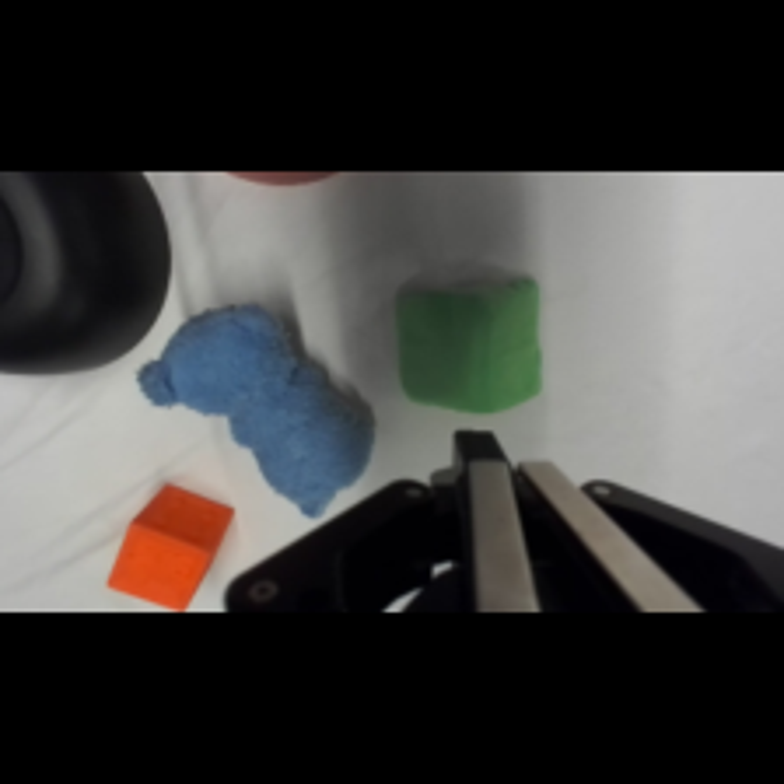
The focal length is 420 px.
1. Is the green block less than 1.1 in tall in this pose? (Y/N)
N
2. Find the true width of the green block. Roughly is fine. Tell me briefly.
The green block is approximately 4 in in width.
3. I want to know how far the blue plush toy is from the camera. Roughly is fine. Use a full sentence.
The blue plush toy lies at roughly 10 in from the camera.
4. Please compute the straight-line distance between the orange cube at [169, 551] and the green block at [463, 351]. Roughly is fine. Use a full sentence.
distance from the orange cube at [169, 551] to the green block at [463, 351] is roughly 9 in
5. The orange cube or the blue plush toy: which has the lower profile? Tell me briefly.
The one that's less tall is the orange cube.
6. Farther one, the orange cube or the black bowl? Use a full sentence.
Seen from the camera, of the orange cube and the black bowl the further one is the orange cube.
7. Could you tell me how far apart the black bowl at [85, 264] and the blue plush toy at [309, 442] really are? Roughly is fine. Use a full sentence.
The distance separating the black bowl at [85, 264] and the blue plush toy at [309, 442] is roughly 6 in.
